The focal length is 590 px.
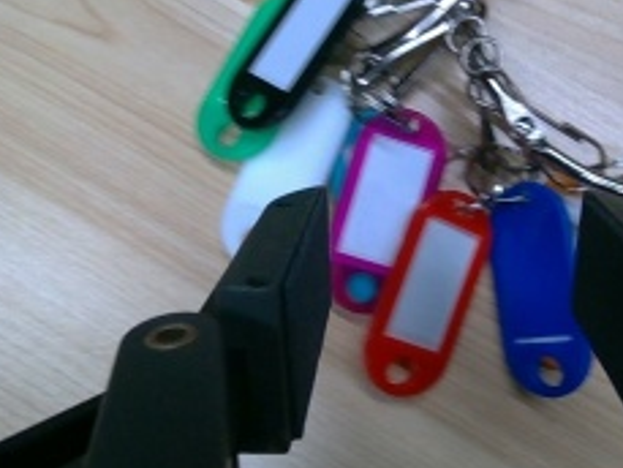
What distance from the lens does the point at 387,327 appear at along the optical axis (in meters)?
0.129

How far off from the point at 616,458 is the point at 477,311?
0.151 feet

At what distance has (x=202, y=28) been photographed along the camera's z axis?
0.152m

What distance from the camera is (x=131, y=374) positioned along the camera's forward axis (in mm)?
66

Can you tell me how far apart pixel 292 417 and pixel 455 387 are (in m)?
0.067

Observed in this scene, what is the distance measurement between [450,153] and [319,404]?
0.218 ft

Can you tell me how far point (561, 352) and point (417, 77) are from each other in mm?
74

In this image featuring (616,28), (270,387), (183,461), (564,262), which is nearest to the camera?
(183,461)

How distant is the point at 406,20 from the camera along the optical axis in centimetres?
14.2

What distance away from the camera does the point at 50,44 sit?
0.156m

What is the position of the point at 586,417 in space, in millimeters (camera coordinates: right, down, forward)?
(63, 43, 130)

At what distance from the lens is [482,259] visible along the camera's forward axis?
0.132 meters

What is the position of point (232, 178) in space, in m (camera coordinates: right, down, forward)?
(-0.018, -0.013, 0.146)

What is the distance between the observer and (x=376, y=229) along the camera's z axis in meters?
0.134

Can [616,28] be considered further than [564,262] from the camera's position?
Yes

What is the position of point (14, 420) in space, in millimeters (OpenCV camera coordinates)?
(-65, 42, 146)

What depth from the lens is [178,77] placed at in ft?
0.497

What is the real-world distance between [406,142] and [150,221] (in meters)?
0.063

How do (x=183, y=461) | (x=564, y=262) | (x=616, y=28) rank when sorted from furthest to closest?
(x=616, y=28)
(x=564, y=262)
(x=183, y=461)

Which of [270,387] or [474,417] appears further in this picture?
[474,417]

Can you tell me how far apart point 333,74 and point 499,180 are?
4.6 centimetres

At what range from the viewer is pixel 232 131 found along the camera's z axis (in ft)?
0.480
